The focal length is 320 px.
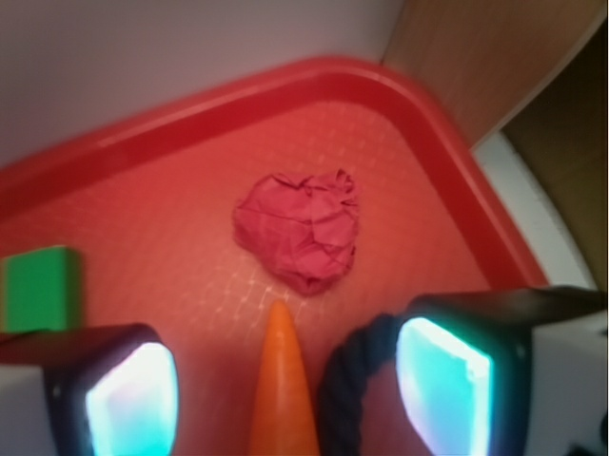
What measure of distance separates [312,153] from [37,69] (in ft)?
0.40

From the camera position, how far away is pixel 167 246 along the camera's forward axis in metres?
0.14

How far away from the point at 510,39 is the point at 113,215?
182mm

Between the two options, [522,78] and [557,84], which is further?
[557,84]

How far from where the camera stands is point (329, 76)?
0.16 metres

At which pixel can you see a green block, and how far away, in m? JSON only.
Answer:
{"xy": [38, 286], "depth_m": 0.125}

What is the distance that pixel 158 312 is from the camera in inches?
5.32

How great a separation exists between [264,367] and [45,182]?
0.438ft

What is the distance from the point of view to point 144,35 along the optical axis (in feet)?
0.39

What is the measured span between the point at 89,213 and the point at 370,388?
0.494 ft

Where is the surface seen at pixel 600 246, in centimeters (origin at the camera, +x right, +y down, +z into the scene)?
(15.8, 0.7, 14.3)

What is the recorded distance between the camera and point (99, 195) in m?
0.15

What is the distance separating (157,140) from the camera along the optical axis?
15.1 cm

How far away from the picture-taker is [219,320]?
13.5cm

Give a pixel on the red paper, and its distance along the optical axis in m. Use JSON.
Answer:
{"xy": [301, 226], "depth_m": 0.107}

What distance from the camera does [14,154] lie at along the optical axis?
0.449 feet

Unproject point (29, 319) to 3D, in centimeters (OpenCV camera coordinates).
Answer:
(-10.7, 3.6, 12.1)

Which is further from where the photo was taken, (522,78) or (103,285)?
(103,285)
